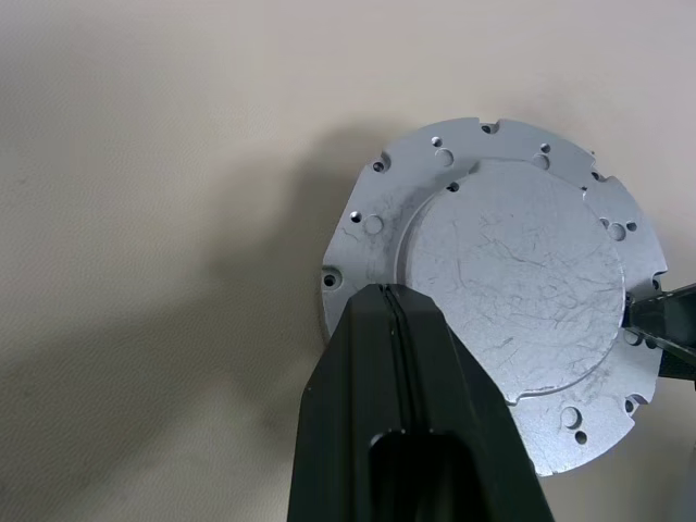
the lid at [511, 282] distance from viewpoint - 11 centimetres
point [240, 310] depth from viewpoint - 11 centimetres
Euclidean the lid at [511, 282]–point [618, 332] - 3 centimetres
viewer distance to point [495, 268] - 11 centimetres
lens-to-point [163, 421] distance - 10 centimetres
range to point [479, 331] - 10 centimetres
